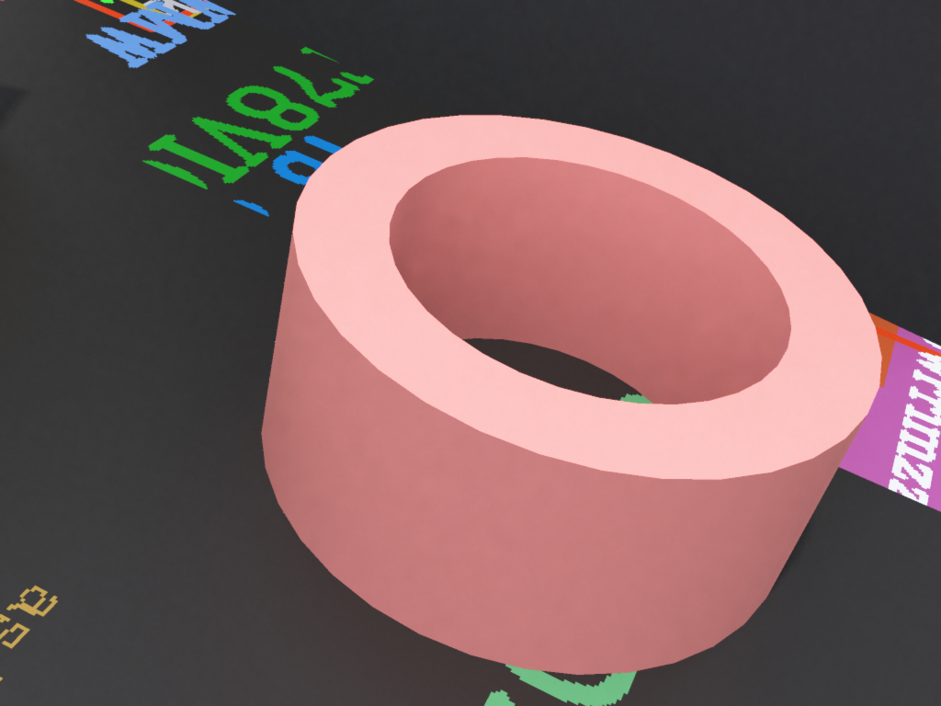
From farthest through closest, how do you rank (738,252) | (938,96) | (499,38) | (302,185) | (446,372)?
(499,38)
(302,185)
(938,96)
(738,252)
(446,372)

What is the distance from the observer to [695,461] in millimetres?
192

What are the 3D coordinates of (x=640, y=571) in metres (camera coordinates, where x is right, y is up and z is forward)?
(0.027, -0.035, 0.201)

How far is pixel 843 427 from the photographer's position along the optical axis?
208 mm

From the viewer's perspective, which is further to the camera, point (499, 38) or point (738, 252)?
point (499, 38)

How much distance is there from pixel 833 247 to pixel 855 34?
5.7cm

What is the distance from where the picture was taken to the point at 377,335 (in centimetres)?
19.9

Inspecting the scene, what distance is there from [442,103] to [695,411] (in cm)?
19.1

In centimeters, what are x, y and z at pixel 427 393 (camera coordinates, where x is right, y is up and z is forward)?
(-0.7, -0.6, 19.1)

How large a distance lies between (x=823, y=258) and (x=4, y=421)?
0.162m

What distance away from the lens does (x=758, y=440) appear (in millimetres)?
200

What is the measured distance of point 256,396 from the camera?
0.833ft

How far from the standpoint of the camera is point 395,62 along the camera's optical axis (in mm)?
369

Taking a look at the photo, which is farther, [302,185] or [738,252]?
[302,185]

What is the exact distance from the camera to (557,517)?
19.3cm

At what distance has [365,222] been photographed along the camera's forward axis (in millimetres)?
224

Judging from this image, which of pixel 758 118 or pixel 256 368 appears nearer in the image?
pixel 256 368

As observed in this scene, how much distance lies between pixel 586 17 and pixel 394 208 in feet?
0.421

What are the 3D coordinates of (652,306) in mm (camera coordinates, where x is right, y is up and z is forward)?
(40, 10, 272)

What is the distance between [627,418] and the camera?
0.197 m

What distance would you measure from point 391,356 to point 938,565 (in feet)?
0.439

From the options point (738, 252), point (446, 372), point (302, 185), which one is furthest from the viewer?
point (302, 185)

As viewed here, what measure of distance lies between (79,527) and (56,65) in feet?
0.558
